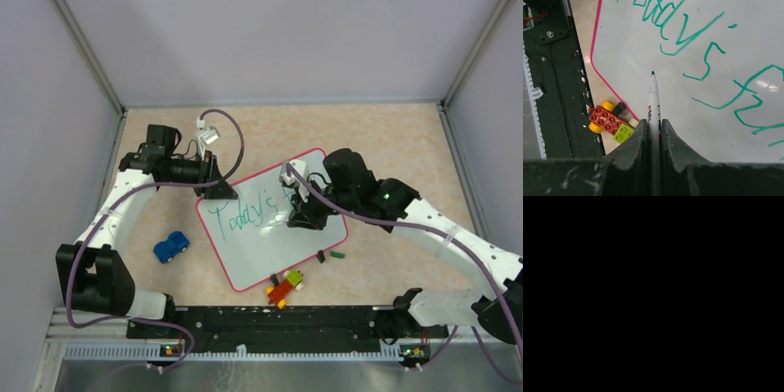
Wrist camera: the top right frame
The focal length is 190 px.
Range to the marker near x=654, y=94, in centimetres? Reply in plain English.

Looking through the camera, the marker near x=654, y=94 is about 15.9 centimetres away.

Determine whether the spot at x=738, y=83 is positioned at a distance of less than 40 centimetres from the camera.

Yes.

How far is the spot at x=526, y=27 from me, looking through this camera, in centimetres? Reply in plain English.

From the lens, the spot at x=526, y=27 is about 42.2 centimetres away.

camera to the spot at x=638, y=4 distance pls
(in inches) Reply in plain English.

The spot at x=638, y=4 is at a depth of 8.8 inches.

